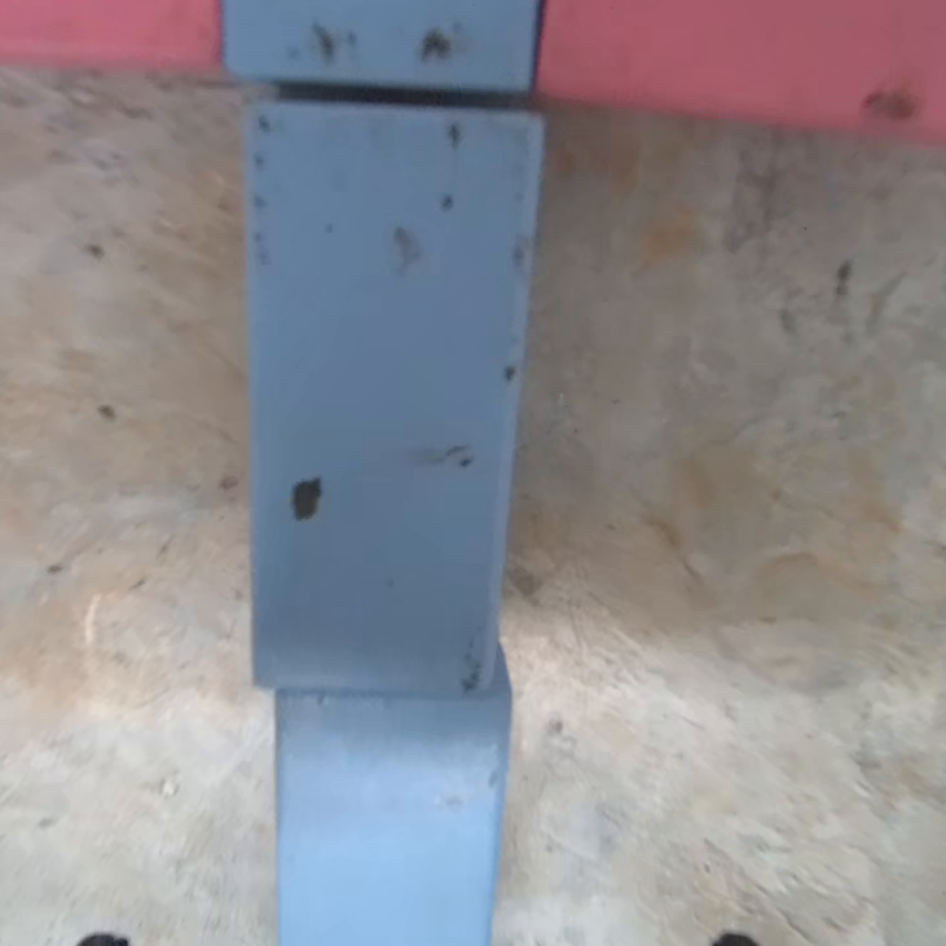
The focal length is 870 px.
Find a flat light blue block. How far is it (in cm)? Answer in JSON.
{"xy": [383, 892], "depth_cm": 11.4}
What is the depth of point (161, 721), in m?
0.121
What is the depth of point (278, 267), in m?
0.086
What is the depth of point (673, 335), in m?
0.105
